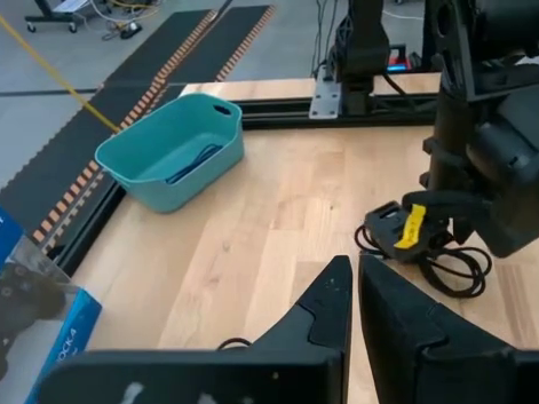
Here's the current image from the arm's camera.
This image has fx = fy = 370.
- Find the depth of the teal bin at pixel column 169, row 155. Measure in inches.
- About 25 in from the camera.
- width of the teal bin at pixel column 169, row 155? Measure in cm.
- Close to 21 cm.
